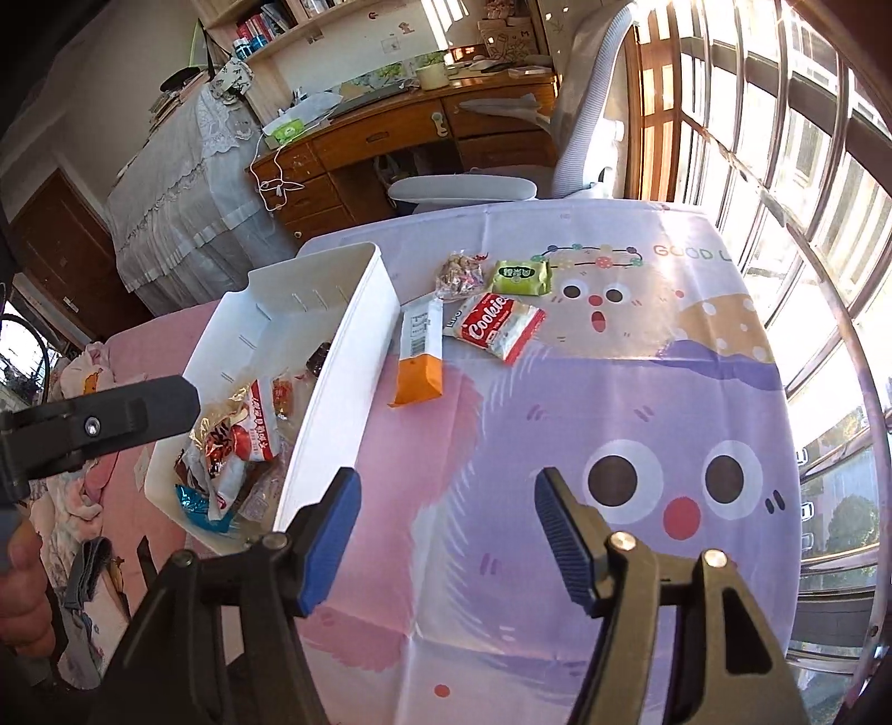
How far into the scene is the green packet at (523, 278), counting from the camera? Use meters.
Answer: Roughly 0.329 m
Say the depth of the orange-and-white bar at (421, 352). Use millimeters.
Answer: Roughly 305 mm
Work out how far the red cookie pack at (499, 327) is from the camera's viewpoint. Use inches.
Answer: Roughly 12.1 in
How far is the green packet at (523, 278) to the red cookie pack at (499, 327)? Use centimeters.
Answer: Roughly 6.6 cm
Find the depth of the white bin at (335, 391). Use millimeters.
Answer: Roughly 260 mm
